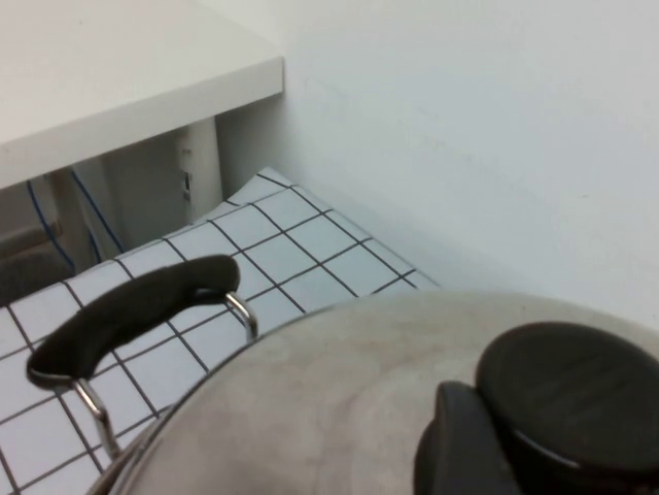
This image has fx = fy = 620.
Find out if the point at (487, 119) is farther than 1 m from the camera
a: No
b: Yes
a
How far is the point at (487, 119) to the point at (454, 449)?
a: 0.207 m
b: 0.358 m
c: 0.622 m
b
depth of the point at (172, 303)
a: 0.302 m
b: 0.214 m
b
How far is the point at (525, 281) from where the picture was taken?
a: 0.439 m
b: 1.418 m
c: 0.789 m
a
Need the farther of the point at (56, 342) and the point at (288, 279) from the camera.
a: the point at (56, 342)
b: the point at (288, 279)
b
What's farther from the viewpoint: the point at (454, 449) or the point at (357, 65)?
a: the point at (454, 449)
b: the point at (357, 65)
b
